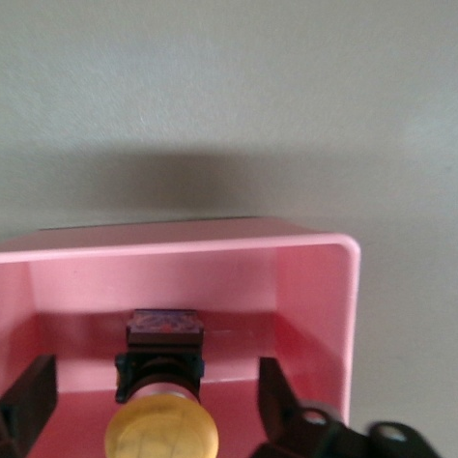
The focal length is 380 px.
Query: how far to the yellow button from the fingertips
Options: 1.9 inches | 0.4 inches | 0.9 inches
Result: 1.9 inches
